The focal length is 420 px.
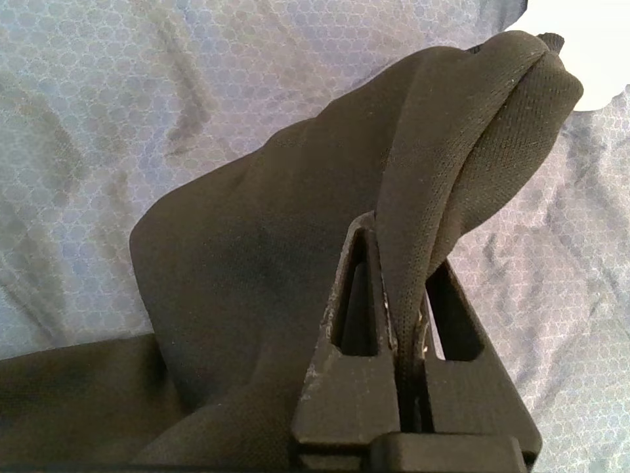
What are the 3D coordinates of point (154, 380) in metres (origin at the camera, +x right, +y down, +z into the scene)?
(-0.071, 0.064, 0.194)

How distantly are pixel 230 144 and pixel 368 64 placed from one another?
0.102 metres

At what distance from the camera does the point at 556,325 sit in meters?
0.261

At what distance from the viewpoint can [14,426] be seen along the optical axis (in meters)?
0.175

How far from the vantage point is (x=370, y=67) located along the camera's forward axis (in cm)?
26.2

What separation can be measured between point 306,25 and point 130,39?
9.6cm

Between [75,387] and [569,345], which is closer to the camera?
[75,387]

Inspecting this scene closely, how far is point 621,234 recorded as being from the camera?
0.291m

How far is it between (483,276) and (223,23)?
213mm

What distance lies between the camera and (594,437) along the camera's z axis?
0.831 ft

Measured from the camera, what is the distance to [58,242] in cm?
20.7

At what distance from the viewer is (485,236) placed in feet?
0.868

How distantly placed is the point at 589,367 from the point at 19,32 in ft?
1.224

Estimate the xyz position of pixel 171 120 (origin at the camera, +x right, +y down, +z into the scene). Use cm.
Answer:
(-7.5, -6.1, 22.9)

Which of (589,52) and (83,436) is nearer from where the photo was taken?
(83,436)

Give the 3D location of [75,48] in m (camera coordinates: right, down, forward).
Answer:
(-0.118, -0.093, 0.219)

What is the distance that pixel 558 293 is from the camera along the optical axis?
0.875 feet

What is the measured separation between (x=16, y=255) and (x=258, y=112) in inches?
5.29

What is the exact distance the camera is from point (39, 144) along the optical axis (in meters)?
0.210

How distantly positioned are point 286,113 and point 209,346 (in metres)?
0.133
